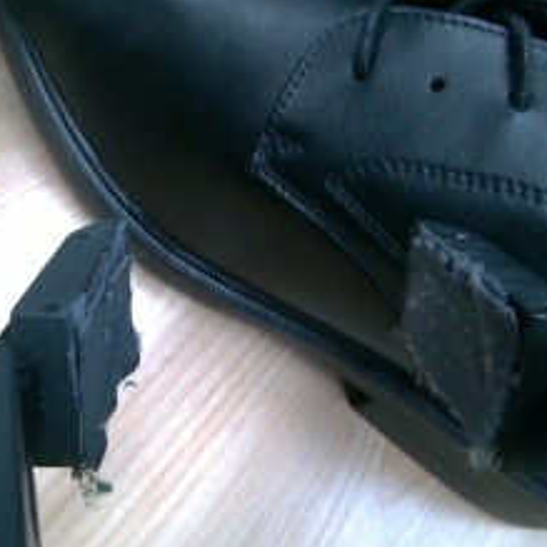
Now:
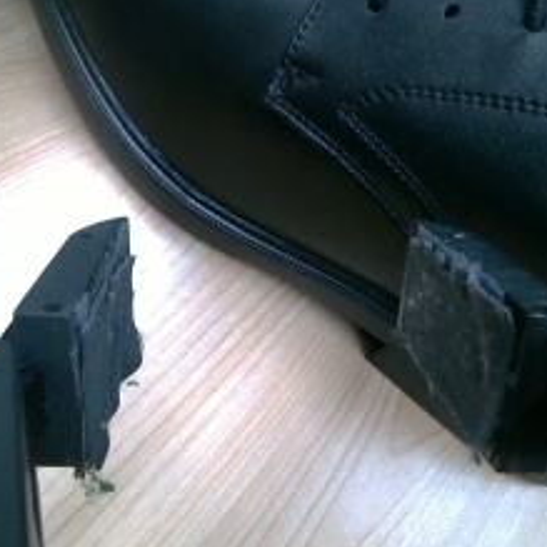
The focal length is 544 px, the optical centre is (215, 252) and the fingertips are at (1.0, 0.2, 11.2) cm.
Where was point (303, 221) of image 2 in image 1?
[288, 283]
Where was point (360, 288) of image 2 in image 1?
[345, 345]
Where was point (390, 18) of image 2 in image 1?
[376, 89]
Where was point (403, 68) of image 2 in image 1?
[390, 142]
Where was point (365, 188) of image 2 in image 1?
[352, 259]
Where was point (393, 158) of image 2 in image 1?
[381, 232]
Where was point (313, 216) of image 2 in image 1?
[298, 279]
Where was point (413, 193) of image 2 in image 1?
[400, 267]
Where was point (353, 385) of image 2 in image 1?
[339, 436]
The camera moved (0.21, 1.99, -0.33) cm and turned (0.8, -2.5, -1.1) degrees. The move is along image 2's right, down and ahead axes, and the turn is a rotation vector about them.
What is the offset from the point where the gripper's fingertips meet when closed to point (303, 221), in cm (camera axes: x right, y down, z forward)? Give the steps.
Match in image 1: (288, 283)
Lens distortion: small
Corrected for the turn = (288, 283) rotated by (-0.8, 2.5, 1.1) degrees = (312, 293)
Disparity in y = 293 − 221 = 72 px
Pixels from centre = 293 − 252 = 41 px
Depth = (focal length × move down − pixels from centre × move ahead) / disparity = (544 × 1.99 − 41 × (-0.33)) / 72 = (1082.56 − (-13.53)) / 72 = 1096.09 / 72 = 15.2 cm
Right of the camera = (x − centre x) × depth / focal length = (303 − 215) × 15.2 / 544 = 2.5 cm
Down from the camera = (y − centre y) × depth / focal length = (221 − 252) × 15.2 / 544 = -0.9 cm
Offset = (right, down, depth) − fingertips = (2.5, -0.9, 15.2) − (1.0, 0.2, 11.2) = (1.5, -1.1, 4.0) cm
Between the fingers? no
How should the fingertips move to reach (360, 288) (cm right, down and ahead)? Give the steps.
Match in image 1: (345, 345)
Lens distortion: small
Corrected for the turn = (345, 345) rotated by (-0.8, 2.5, 1.1) degrees = (369, 357)
Disparity in y = 357 − 288 = 69 px
Pixels from centre = 357 − 252 = 105 px
Depth = (focal length × move down − pixels from centre × move ahead) / disparity = (544 × 1.99 − 105 × (-0.33)) / 69 = (1082.56 − (-34.65)) / 69 = 1117.21 / 69 = 16.2 cm
Right of the camera = (x − centre x) × depth / focal length = (360 − 215) × 16.2 / 544 = 4.3 cm
Down from the camera = (y − centre y) × depth / focal length = (288 − 252) × 16.2 / 544 = 1.1 cm
Offset = (right, down, depth) − fingertips = (4.3, 1.1, 16.2) − (1.0, 0.2, 11.2) = (3.3, 0.9, 5.0) cm
Between the fingers? no
